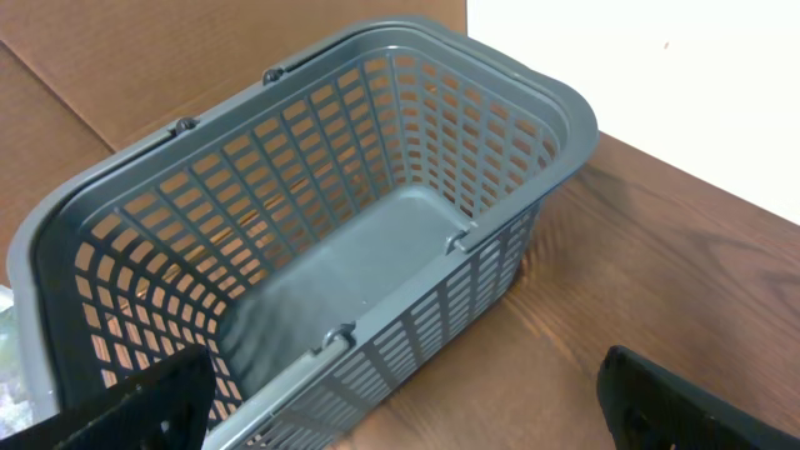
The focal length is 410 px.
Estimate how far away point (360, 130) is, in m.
0.514
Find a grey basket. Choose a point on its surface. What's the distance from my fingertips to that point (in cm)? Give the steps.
Where the fingertips would meet: pixel (398, 369), depth ≈ 9.5 cm
Grey basket: pixel (298, 235), depth ≈ 54.9 cm
Forward = object depth − fingertip depth = 54.9 − 9.5 = 45.4 cm
Right of the fingertips ≈ -14.0 cm
Down from the fingertips ≈ -2.0 cm
Total distance = √(forward² + right² + down²) = √(45.4² + (-14.0)² + (-2.0)²) = 47.6 cm
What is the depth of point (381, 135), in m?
0.539
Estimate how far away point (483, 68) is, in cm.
37.9
